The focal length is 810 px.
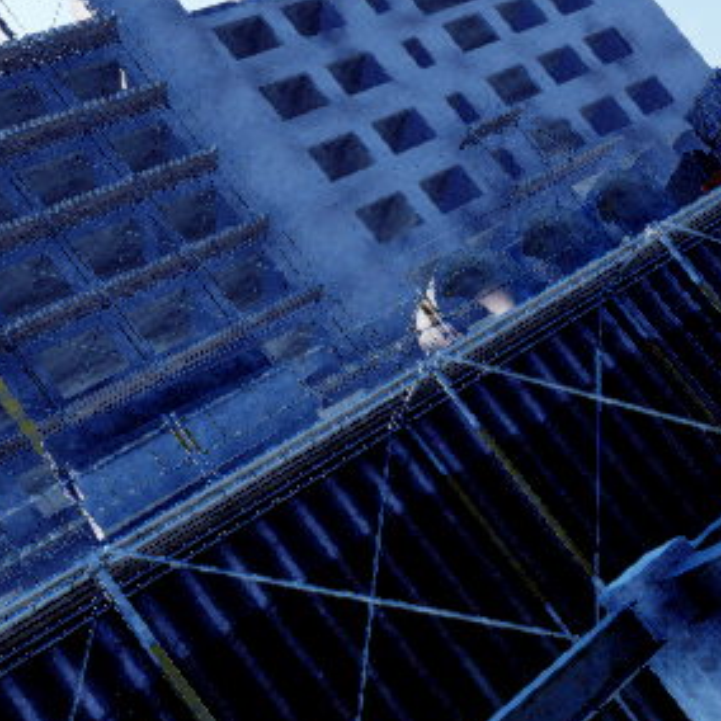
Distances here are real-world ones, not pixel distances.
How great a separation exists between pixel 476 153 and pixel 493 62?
689 cm

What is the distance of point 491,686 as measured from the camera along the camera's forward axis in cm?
921

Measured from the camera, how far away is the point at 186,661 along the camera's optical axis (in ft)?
29.2

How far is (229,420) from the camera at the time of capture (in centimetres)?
1390

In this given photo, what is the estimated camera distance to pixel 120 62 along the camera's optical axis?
44.0 metres

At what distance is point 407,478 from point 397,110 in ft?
126

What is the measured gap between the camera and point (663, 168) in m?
49.0

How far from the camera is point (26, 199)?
129 feet

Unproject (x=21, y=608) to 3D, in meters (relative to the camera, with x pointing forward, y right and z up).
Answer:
(7.85, -3.05, -2.34)

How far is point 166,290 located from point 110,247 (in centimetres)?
479

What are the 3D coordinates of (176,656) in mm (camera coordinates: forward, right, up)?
(8934, -1966, -3271)

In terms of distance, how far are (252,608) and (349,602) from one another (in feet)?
3.66

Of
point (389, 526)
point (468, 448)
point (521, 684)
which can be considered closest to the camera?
point (521, 684)

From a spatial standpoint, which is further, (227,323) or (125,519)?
(227,323)

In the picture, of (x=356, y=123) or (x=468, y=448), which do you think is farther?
(x=356, y=123)

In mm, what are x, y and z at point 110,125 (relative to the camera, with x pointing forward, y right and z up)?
(41803, -10802, 10144)

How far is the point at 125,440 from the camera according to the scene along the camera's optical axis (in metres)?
14.0

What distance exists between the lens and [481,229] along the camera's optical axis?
43.3 metres

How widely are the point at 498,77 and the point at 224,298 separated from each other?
902 inches

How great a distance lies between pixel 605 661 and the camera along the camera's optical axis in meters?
5.39

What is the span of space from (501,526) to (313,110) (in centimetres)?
3769

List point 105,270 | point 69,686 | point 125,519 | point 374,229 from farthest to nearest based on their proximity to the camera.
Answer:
point 374,229 → point 105,270 → point 125,519 → point 69,686

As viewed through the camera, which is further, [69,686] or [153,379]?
[153,379]
